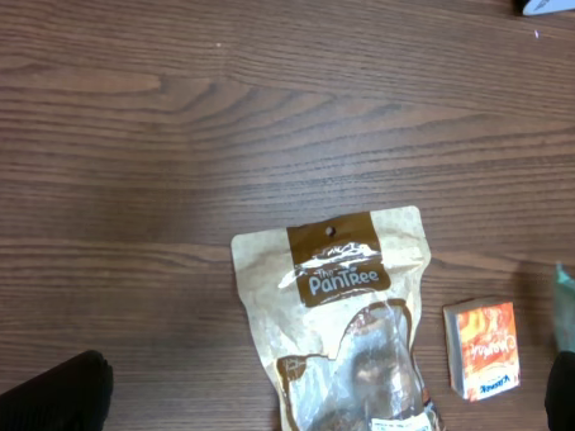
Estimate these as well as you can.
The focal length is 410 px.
left/right distance from the fingertips to the beige PanTree pouch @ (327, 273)
Tell me briefly.
Should be 0.4 cm right.
Tell me how much farther the gripper must advance to line up with the beige PanTree pouch. Answer in a sentence.
It's 19.1 cm.
